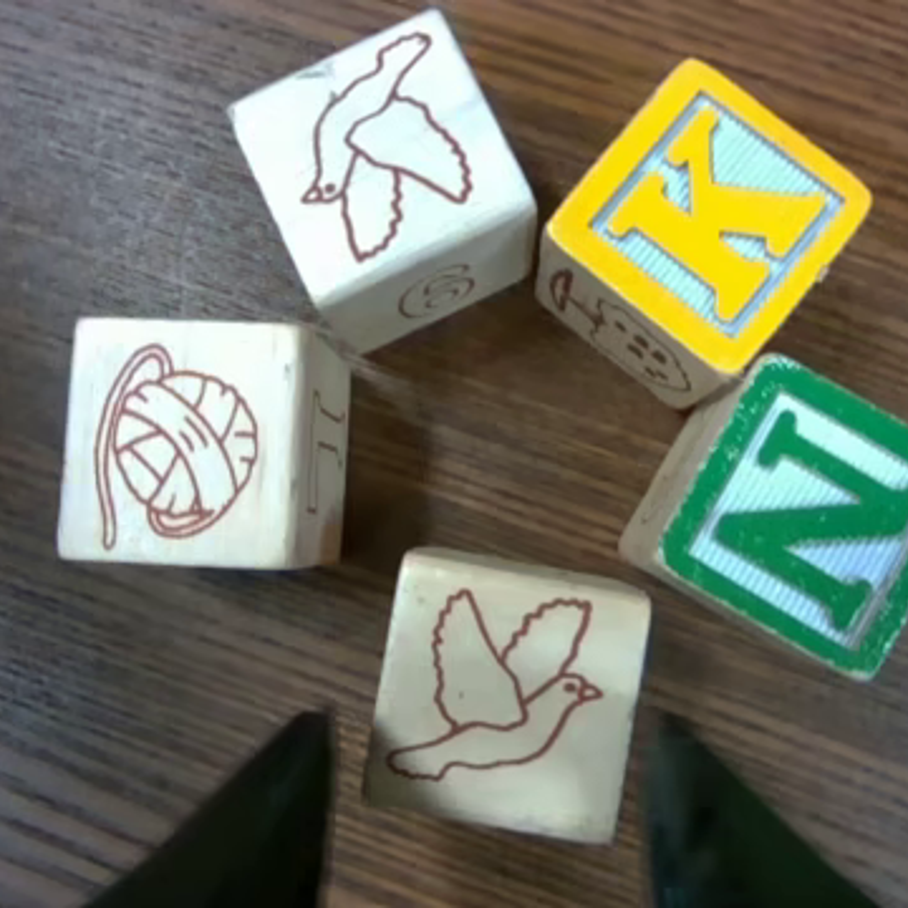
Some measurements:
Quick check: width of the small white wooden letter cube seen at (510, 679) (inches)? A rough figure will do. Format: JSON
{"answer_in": 1}
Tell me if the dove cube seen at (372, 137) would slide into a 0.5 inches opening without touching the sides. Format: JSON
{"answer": false}
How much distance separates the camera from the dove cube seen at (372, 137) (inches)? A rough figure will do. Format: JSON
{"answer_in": 4}
